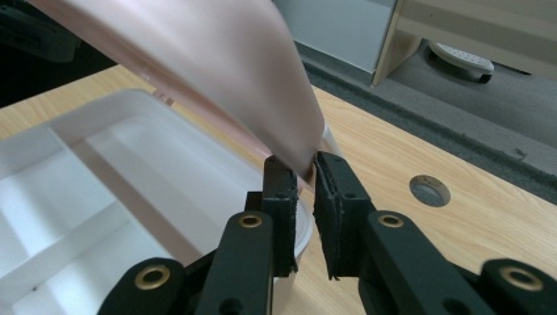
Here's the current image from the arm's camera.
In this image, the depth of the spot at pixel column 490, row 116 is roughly 1.41 meters.
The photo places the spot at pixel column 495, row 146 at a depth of 1.26 meters.
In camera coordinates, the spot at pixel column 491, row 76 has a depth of 1.64 meters.
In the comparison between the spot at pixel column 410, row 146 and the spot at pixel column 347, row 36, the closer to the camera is the spot at pixel column 410, row 146.
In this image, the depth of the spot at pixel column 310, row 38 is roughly 1.66 meters.
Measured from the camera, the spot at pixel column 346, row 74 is 1.62 meters away.
